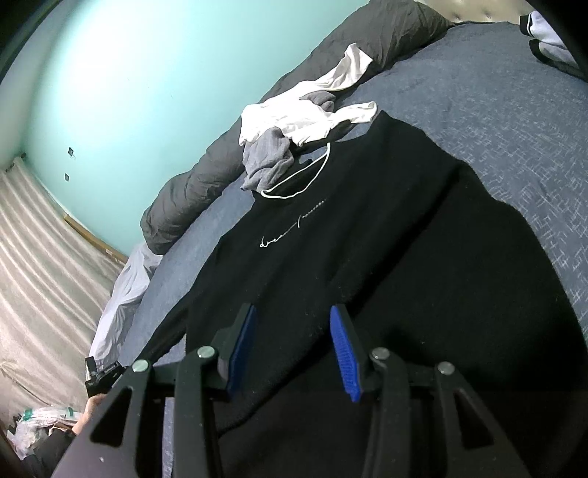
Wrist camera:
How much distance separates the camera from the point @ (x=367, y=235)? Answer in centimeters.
20.1
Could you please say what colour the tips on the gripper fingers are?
The tips are blue.
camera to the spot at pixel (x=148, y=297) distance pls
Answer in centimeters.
87.8
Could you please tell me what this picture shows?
A black garment with a white cord at its neck is laid out on a bed, seen from a camera with gripper fingers in front of it.
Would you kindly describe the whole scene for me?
The view is tilted and looks across a bed with a grey cover, where a dark piece of clothing is spread out. Behind it are a rolled dark grey duvet and some crumpled white and grey cloths, with a plain wall and a pale curtain beyond. Black gripper parts reach in from the bottom, and part of a hand is visible at the lower left.
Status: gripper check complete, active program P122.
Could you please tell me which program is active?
Program P122
